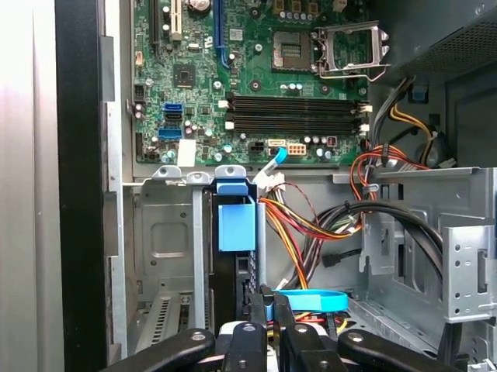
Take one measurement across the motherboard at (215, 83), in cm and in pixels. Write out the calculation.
Physical size ≈ 24.1 cm
Edge pixels: (133, 83), (366, 83)
Size in the image = 366 - 133 = 233 px
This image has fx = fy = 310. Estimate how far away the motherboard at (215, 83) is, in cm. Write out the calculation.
Depth = focal length × physical size / size in the image = 310 × 24.1 / 233 = 32.1 cm
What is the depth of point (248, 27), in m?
0.311
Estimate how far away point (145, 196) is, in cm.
31.1
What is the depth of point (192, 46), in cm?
29.9
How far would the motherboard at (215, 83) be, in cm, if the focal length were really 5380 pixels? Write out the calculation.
Depth = focal length × physical size / size in the image = 5380 × 24.1 / 233 = 556.5 cm
